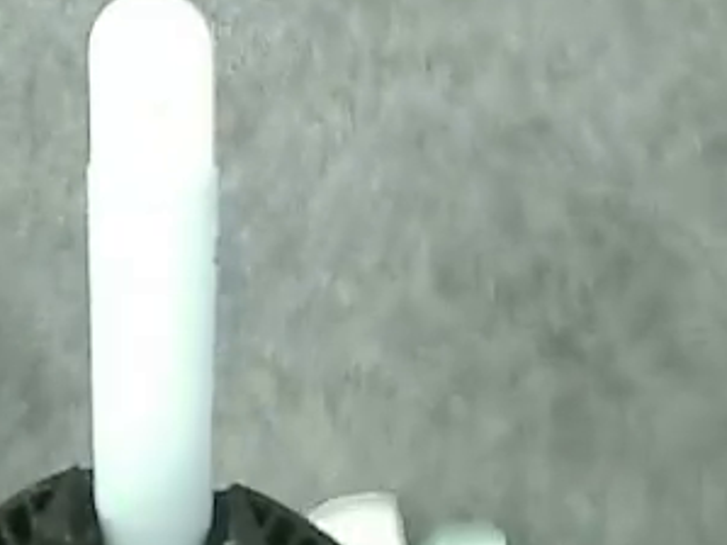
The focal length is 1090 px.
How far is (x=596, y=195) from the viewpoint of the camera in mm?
250

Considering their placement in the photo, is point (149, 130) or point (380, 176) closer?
point (149, 130)

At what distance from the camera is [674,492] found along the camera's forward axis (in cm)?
25.7

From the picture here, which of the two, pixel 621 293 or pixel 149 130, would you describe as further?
pixel 621 293

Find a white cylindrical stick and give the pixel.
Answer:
[154,310]

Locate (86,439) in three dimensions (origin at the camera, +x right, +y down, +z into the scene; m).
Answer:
(-0.059, 0.035, 0.227)

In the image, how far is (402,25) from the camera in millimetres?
239

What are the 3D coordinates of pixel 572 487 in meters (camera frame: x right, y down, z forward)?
(0.047, 0.049, 0.252)

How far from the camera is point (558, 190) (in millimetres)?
248

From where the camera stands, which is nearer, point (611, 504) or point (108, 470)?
point (108, 470)

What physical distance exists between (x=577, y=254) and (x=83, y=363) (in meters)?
0.11

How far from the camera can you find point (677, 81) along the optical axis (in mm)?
253

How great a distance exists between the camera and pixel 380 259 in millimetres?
240

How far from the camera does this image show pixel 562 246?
0.25m

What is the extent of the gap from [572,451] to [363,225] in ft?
0.23

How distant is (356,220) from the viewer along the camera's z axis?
0.782 ft

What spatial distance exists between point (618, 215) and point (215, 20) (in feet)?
0.32
